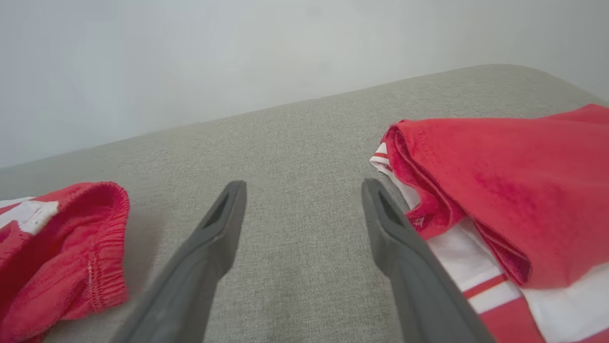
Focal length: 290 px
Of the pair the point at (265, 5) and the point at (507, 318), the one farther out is the point at (265, 5).
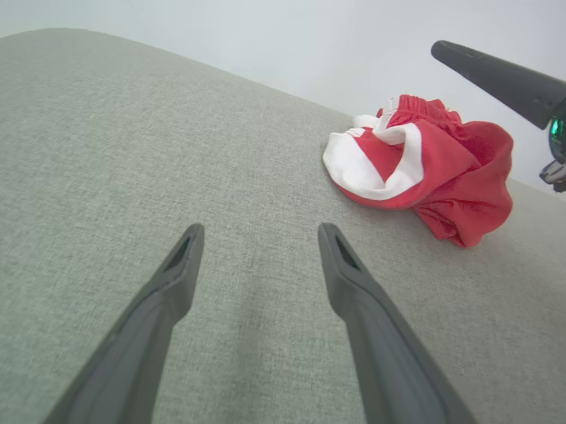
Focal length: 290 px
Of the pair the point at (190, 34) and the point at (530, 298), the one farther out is the point at (190, 34).
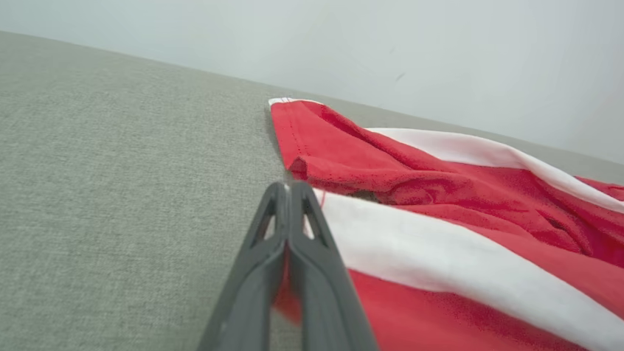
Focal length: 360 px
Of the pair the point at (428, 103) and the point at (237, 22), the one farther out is the point at (428, 103).
